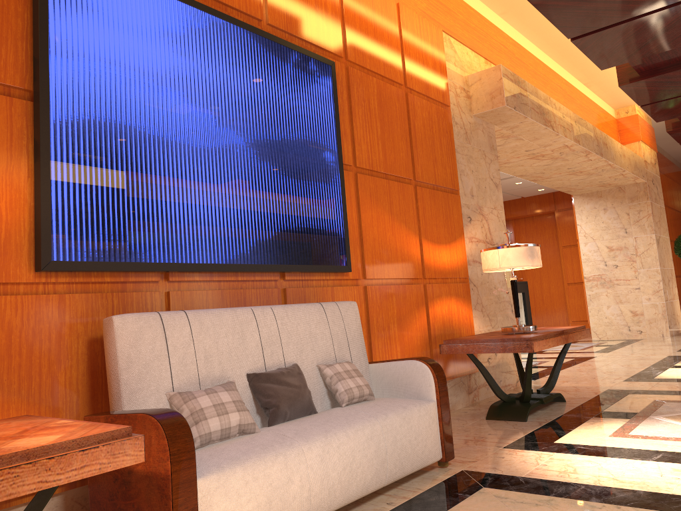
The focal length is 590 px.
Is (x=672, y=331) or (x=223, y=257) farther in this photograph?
(x=672, y=331)

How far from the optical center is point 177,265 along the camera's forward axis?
282 centimetres

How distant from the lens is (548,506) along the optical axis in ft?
8.14

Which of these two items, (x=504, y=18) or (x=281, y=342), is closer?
(x=281, y=342)

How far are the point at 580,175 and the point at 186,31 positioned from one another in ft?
25.8

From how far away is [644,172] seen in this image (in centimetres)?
1048

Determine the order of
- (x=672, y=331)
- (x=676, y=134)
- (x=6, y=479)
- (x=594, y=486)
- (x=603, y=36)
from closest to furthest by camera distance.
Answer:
1. (x=6, y=479)
2. (x=594, y=486)
3. (x=603, y=36)
4. (x=676, y=134)
5. (x=672, y=331)

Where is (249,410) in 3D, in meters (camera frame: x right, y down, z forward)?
(-0.42, 0.81, 2.68)

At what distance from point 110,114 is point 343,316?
164 cm

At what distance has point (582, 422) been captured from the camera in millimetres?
4023

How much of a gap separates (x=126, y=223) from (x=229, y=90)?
1024mm

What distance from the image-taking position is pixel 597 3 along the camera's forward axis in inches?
196

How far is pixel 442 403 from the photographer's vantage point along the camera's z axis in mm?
3191

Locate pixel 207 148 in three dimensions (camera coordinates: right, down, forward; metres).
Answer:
(-0.69, -0.44, 3.08)

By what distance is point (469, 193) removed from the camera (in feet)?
18.5

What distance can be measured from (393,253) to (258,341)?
178cm

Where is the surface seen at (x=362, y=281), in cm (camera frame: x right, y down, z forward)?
(15, 34, 408)

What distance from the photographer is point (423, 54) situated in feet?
17.2

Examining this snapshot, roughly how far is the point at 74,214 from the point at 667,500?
274 cm

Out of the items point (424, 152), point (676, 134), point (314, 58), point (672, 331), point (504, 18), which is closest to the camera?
point (314, 58)

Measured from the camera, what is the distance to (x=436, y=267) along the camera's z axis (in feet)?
15.9

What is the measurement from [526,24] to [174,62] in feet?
18.1

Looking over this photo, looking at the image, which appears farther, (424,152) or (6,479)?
(424,152)
